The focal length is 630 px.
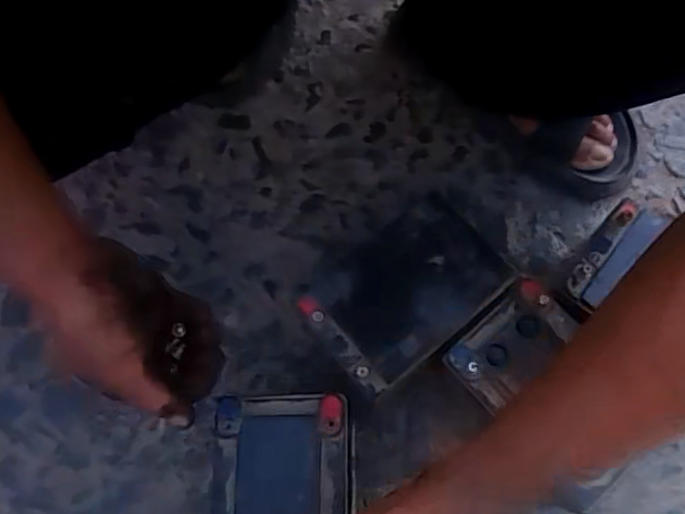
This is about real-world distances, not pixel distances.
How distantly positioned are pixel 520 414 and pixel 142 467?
37.5 centimetres

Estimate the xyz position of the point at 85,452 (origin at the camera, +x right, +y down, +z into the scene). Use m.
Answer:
(-0.219, 0.168, 0.563)

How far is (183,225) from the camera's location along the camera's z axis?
2.023ft

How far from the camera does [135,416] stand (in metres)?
0.57

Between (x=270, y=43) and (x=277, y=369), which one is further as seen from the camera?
(x=270, y=43)

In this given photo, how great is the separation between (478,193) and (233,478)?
336mm

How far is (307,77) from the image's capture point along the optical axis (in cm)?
65.5

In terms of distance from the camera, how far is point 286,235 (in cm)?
60.8

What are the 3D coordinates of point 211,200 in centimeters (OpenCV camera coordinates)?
(-12.5, -5.5, 62.1)

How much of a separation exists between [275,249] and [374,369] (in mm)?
187

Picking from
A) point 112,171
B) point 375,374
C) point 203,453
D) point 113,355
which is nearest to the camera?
point 113,355

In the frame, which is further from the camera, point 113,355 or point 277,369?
point 277,369

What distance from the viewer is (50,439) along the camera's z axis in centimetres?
56.6

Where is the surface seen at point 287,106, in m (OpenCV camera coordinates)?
(-0.054, -0.154, 0.647)

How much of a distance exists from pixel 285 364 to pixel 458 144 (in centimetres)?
27.0

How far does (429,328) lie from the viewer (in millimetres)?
475

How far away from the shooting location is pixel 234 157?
2.074ft

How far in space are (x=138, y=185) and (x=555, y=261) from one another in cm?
41.1

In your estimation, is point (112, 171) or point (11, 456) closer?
point (11, 456)

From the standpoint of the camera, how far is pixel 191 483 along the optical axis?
1.805 ft

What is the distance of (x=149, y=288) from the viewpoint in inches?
17.01

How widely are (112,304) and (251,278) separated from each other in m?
0.22

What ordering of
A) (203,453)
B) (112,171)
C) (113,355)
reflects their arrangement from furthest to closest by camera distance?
(112,171) > (203,453) > (113,355)
